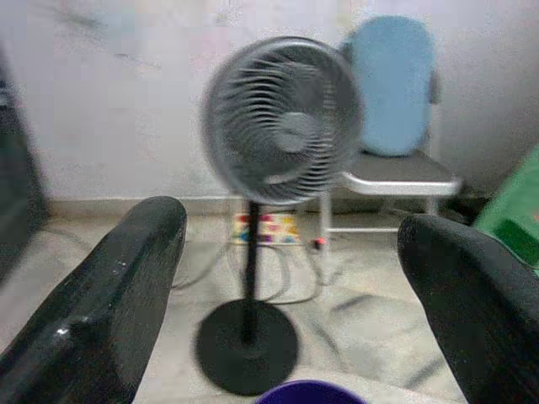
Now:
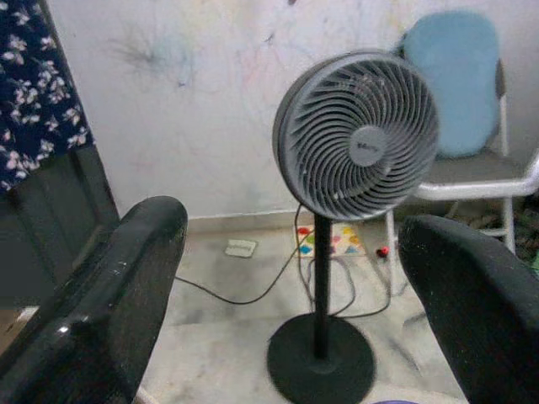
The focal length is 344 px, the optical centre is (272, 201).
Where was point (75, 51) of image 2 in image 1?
out of view
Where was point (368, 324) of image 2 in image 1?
[297, 311]
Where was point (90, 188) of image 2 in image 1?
[10, 156]
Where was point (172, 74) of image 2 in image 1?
[113, 43]
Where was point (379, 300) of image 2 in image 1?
[309, 288]
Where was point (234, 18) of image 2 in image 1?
out of view
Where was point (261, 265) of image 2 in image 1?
[198, 250]
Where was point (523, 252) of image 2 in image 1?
hidden
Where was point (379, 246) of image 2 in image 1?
[315, 236]
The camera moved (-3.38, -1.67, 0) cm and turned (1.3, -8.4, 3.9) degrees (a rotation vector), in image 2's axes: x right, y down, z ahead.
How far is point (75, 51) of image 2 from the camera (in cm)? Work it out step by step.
Same point in image 1: out of view, so can't triangulate
Depth by eye: about 107.0 cm
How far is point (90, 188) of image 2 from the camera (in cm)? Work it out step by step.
Same point in image 1: (10, 156)
Lens distortion: small
With the camera's turn undone = (10, 156) rotated by (-1.3, 8.4, -3.9) degrees = (81, 182)
Disparity in x = 81 - 90 = -9 px, too small to triangulate
Depth by eye: about 116.3 cm
